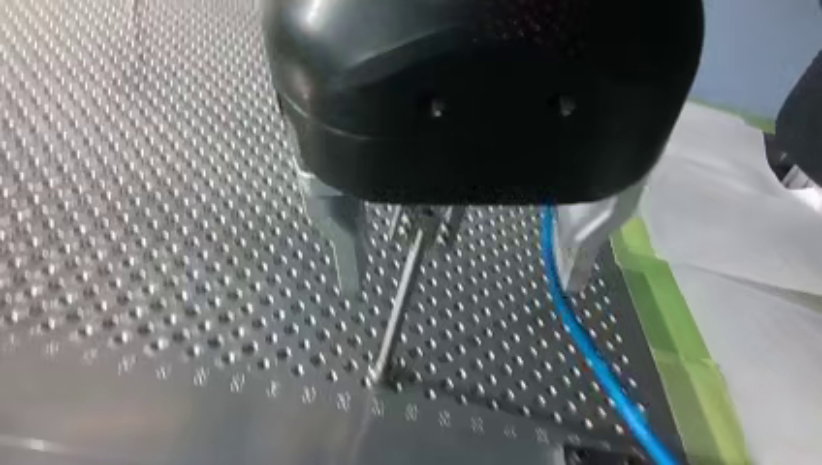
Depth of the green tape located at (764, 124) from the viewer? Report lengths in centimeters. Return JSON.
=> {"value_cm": 90.6}
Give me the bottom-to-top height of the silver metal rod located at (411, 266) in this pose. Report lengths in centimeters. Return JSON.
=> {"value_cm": 10.7}
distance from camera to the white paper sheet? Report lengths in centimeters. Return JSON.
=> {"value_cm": 58.5}
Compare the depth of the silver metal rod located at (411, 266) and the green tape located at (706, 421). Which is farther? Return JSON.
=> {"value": "green tape"}
